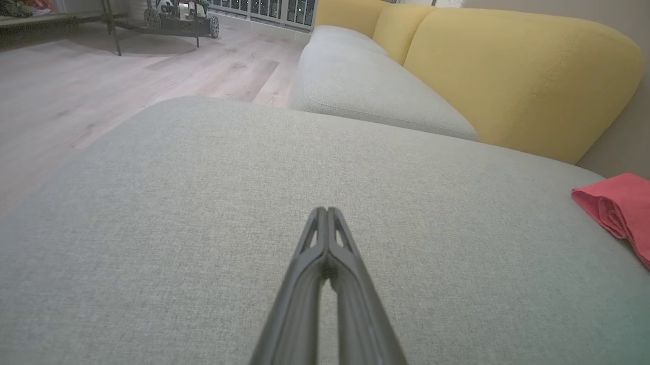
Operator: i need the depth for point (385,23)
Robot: 202.8 cm
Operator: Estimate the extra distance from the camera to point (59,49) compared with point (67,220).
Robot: 131.2 cm
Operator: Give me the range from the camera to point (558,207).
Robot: 34.7 cm
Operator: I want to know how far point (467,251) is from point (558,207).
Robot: 22.5 cm
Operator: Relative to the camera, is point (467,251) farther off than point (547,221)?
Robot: no
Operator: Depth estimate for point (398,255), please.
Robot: 22.9 cm
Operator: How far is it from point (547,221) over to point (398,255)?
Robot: 24.0 cm
